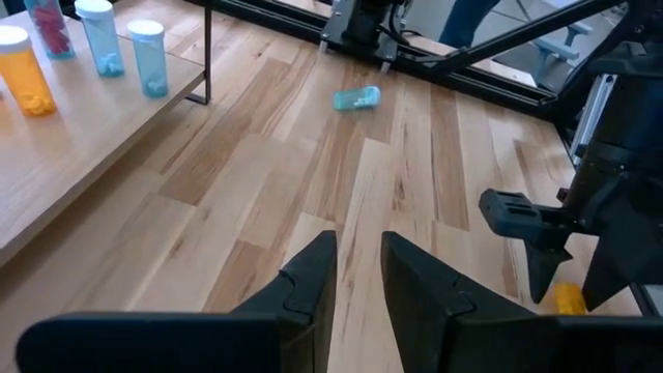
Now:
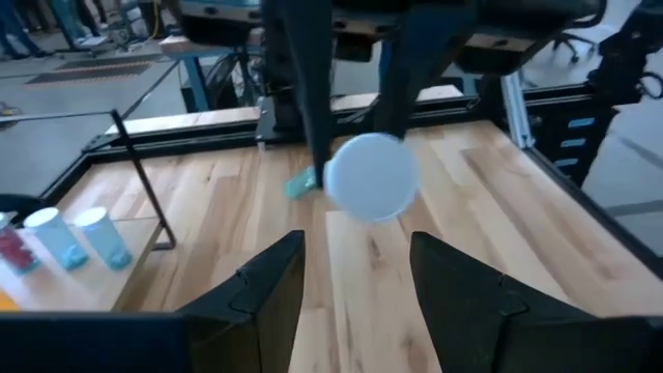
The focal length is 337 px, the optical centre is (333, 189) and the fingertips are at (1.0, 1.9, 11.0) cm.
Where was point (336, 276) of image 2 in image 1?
[356, 198]
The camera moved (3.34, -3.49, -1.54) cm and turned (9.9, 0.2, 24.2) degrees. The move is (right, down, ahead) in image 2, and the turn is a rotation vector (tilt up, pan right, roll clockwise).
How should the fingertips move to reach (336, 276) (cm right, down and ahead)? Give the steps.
Match in image 1: (356, 198)
Lens distortion: small
Without the rotation = (356, 198) rotated by (-9.9, -0.2, -24.2) degrees = (369, 245)
Shift in x = 369 - 336 = 33 px
Pixels from centre = 369 - 333 = 36 px
Depth = (focal length * move right - pixels from centre * move ahead) / shift = (337 * 3.34 - 36 * (-1.54)) / 33 = (1125.58 - (-55.44)) / 33 = 1181.02 / 33 = 35.8 cm
Right of the camera = (x - centre x) * depth / focal length = (336 - 333) * 35.8 / 337 = 0.3 cm
Down from the camera = (y - centre y) * depth / focal length = (276 - 189) * 35.8 / 337 = 9.2 cm
Offset = (right, down, depth) - fingertips = (0.3, 9.2, 35.8) - (1.0, 1.9, 11.0) = (-0.7, 7.3, 24.8) cm
Is that point where the fingertips would close? no
